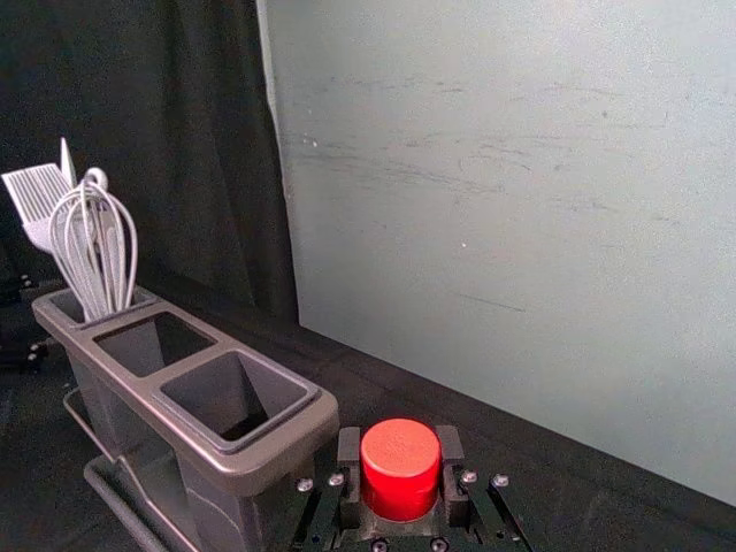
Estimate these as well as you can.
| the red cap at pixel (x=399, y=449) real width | 0.024 m |
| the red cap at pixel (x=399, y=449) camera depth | 0.145 m |
